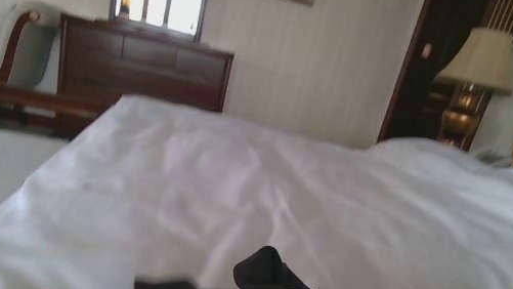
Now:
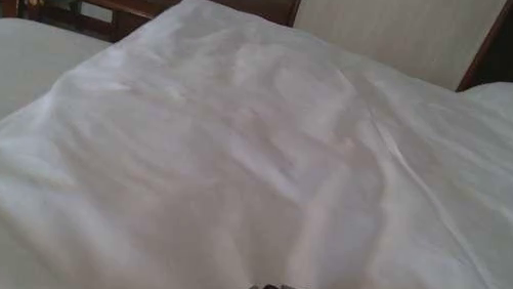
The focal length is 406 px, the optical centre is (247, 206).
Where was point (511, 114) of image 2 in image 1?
[403, 164]
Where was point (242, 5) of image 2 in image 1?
[175, 92]
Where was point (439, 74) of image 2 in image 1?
[358, 133]
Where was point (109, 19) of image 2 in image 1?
[52, 115]
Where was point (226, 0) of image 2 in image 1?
[161, 89]
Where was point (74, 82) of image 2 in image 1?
[39, 184]
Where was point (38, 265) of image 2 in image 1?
out of view
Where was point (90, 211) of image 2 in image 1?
[67, 267]
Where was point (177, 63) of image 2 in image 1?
[118, 159]
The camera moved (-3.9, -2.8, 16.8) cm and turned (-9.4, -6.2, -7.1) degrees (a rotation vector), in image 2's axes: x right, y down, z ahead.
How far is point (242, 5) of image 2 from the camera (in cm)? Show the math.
Same point in image 1: (175, 92)
Lens distortion: small
With the camera's turn undone = (175, 92) rotated by (9.4, 6.2, 7.1) degrees = (236, 12)
Shift in y = 12 - 5 = 7 px, too small to triangulate
Estimated depth ≈ 259.8 cm
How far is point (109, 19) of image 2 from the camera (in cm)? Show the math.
Same point in image 1: (52, 115)
Lens distortion: small
With the camera's turn undone = (52, 115) rotated by (9.4, 6.2, 7.1) degrees = (111, 26)
Shift in y = 26 - 19 = 7 px, too small to triangulate
Estimated depth ≈ 299.9 cm
